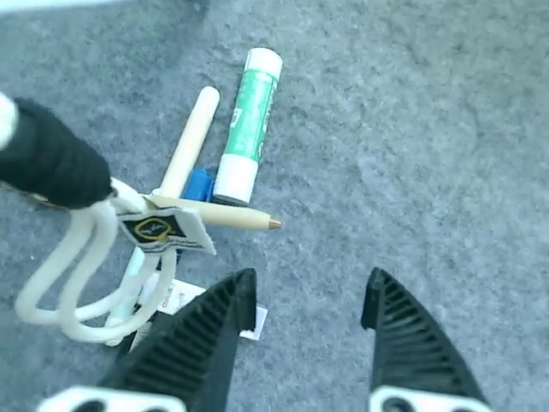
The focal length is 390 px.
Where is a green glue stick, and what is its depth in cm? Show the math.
Pixel: (238, 165)
Opposite edges: (231, 121), (266, 130)
Size in pixels = sqrt((266 - 231)**2 + (130 - 121)**2) = 36 px
True size ~ 1.9 cm
Depth = focal length * true size / size in pixels = 390 * 1.9 / 36 = 20.6 cm
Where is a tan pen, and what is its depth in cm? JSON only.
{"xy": [220, 215], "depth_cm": 18.4}
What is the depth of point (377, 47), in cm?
23.0
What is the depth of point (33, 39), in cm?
22.3
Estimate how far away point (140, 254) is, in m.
0.20
